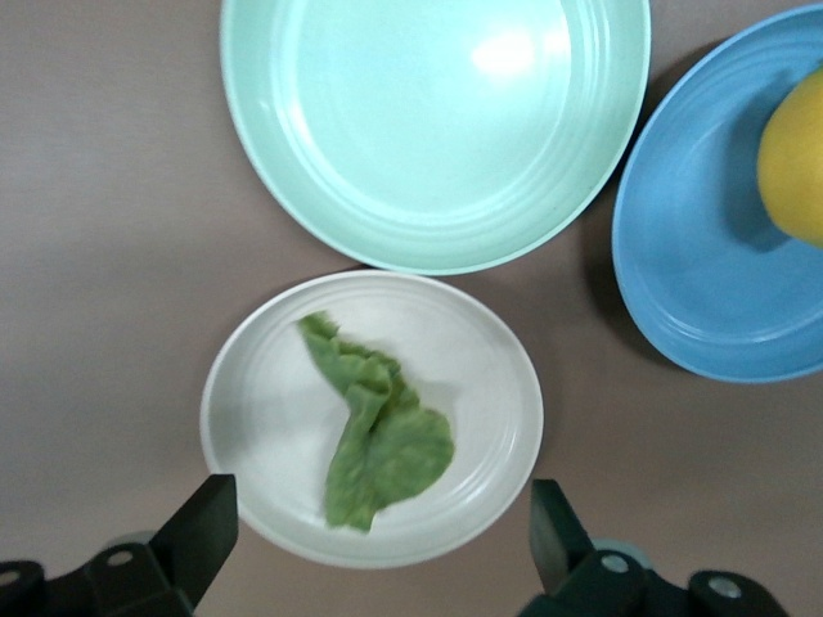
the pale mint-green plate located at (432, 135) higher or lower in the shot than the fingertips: higher
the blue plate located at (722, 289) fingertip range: 25.1 cm
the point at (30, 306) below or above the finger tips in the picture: above
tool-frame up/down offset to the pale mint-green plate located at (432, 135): 14.6 cm up
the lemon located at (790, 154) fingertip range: 24.1 cm
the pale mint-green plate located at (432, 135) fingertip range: 18.3 cm
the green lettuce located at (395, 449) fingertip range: 14.0 cm
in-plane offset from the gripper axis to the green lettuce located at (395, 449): 0.2 cm left, 3.2 cm down
